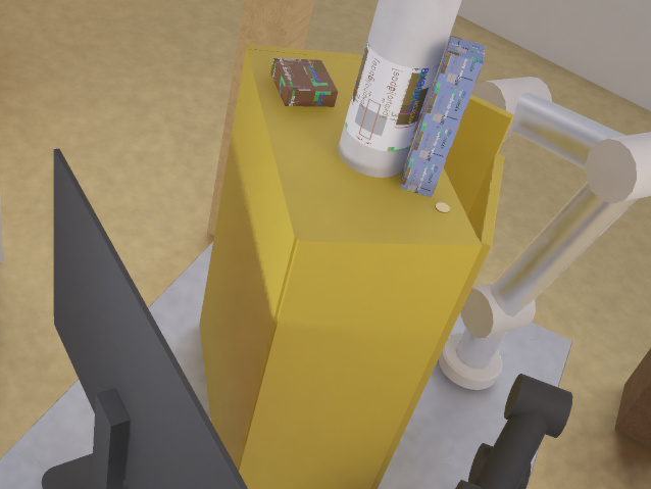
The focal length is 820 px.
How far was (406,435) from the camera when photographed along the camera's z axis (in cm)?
148.5

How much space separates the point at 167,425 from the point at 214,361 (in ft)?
1.51

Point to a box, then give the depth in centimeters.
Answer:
[303, 83], 109.5 centimeters

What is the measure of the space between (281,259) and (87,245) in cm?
27.5

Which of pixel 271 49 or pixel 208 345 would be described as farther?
pixel 208 345

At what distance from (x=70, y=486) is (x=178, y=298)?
45.0cm

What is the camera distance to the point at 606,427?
2602 millimetres

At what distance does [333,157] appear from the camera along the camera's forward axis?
3.372ft

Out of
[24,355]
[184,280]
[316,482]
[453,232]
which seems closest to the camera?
[453,232]

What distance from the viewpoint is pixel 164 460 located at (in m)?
0.97

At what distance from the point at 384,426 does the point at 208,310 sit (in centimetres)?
43.3

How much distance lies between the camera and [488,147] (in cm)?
124.2

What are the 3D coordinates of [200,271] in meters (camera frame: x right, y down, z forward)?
(-0.256, 0.054, 1.681)

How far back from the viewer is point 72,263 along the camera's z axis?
3.744ft

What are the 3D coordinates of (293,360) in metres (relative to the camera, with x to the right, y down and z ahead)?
(-0.041, 0.147, 1.037)

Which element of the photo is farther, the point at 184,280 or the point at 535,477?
the point at 535,477

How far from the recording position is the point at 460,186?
4.270 ft

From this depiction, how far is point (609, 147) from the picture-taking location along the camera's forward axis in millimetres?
1178
